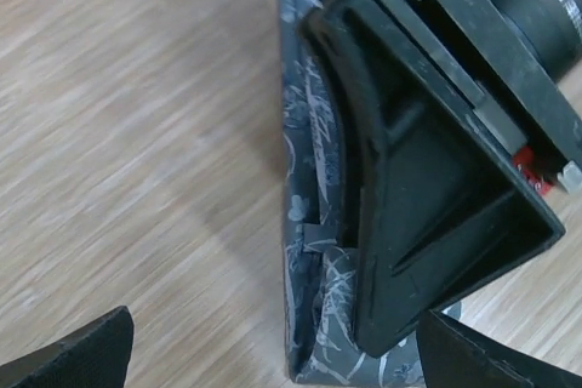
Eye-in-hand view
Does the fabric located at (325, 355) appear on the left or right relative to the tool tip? Right.
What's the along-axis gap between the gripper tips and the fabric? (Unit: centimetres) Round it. Approx. 1 cm.
